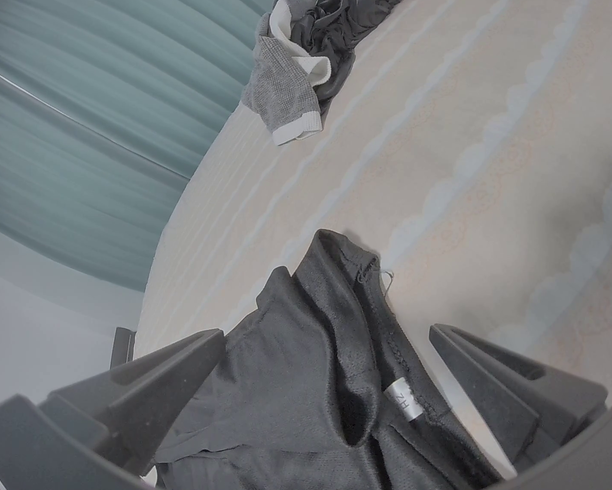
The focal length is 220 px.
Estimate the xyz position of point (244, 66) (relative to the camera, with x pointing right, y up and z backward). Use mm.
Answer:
(-403, 1084, -1099)

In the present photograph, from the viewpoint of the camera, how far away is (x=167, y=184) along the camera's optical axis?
1515mm

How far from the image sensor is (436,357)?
0.090 m

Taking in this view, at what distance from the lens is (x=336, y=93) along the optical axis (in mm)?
242

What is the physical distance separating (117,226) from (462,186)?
2.295 metres

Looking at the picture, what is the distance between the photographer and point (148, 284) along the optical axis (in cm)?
109.9

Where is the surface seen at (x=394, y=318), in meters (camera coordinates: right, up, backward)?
(0.046, -0.040, -0.112)

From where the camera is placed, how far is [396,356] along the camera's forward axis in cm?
10.2

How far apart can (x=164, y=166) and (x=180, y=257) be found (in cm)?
123.4

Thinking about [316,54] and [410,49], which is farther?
[316,54]

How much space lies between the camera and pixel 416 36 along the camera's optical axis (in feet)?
0.529

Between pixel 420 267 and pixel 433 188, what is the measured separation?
47mm

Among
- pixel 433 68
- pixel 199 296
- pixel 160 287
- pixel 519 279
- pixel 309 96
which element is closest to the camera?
pixel 519 279

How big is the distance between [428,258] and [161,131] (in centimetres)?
171.3

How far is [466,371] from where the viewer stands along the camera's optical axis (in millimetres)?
63

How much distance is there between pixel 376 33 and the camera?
227 millimetres

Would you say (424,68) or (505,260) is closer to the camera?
(505,260)

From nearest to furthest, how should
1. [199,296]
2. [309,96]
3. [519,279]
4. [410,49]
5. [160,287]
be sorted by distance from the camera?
1. [519,279]
2. [410,49]
3. [309,96]
4. [199,296]
5. [160,287]

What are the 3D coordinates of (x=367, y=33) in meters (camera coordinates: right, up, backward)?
(0.090, 0.320, -0.243)

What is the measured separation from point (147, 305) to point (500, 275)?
3.775 ft

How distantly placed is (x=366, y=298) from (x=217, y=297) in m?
0.236

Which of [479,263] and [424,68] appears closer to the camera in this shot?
[479,263]

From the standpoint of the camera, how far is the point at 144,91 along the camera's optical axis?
3.354 ft
